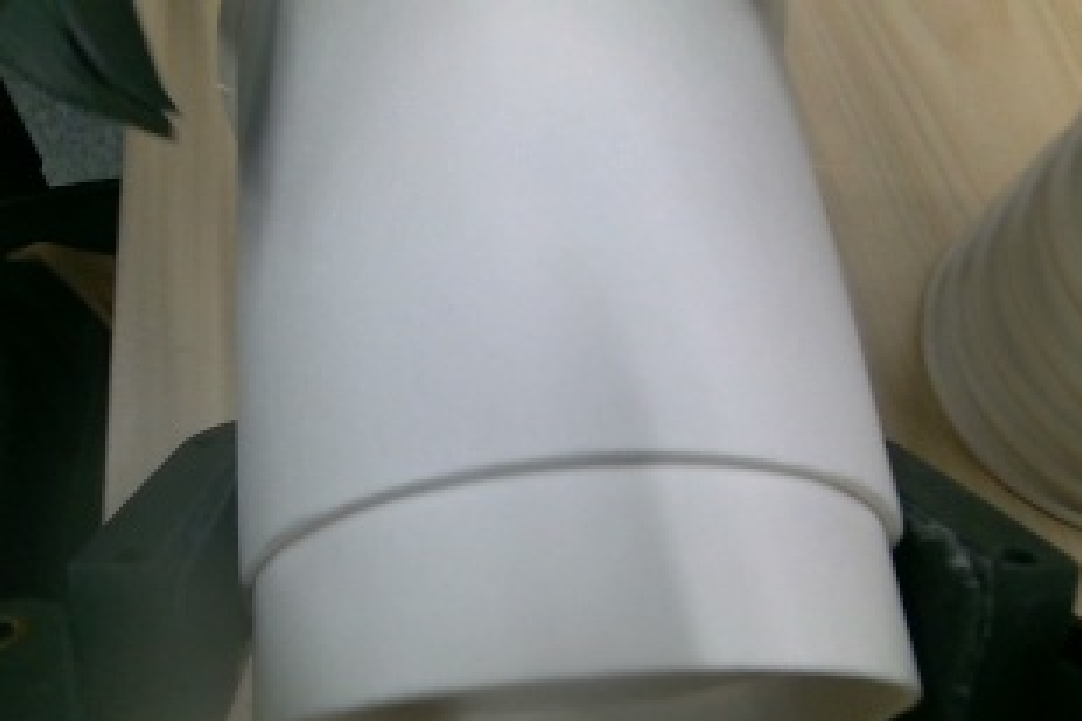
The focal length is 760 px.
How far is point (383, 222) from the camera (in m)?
0.07
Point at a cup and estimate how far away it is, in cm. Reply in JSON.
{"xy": [562, 404], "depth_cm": 5.7}
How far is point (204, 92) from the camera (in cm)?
22.8
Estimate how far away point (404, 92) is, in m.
0.07
